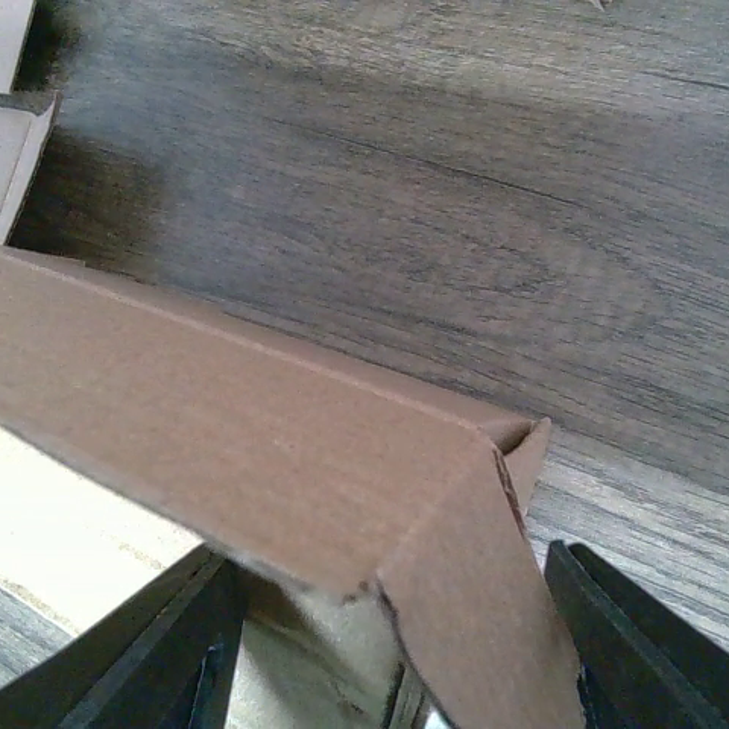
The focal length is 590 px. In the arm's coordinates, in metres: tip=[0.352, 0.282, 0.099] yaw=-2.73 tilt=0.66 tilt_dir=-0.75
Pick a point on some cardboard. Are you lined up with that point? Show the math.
Cardboard: at (343, 477)
Where the gripper would land, going straight down: (392, 578)
Gap right in the image ≈ -0.001 m
Gap up in the image ≈ 0.017 m
Image right, in the arm's axes = (cos(yaw), sin(yaw)) = (cos(-2.73), sin(-2.73)) = (-0.916, -0.400)
Image up, in the arm's axes = (-sin(yaw), cos(yaw)) = (0.400, -0.916)
Move = gap right * image right + gap up * image up = -0.001 * (-0.916, -0.400) + 0.017 * (0.400, -0.916) = (0.008, -0.015) m
Goal = tip + move = (0.352, 0.282) + (0.008, -0.015) = (0.360, 0.267) m
Distance to move = sqrt(0.008^2 + (-0.015)^2) = 0.017 m
Lined up (within 0.02 m)? 0.017 < 0.02, so yes
